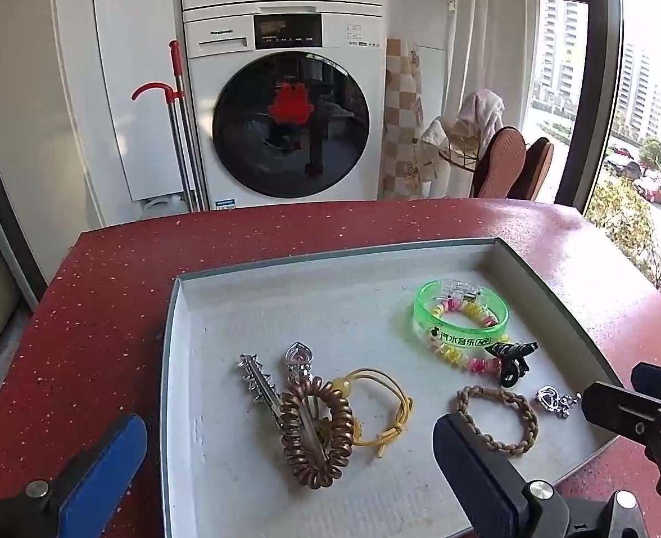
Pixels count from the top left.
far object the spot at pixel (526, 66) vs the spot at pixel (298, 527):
the spot at pixel (526, 66)
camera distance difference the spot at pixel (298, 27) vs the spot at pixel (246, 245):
49.4 centimeters
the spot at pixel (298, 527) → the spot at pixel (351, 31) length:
113.9 centimeters
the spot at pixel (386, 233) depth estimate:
36.8 centimeters
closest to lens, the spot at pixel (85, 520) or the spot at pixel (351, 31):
the spot at pixel (85, 520)
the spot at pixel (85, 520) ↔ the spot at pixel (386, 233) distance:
35.2 centimeters
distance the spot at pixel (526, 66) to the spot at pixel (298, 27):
67.8 centimeters
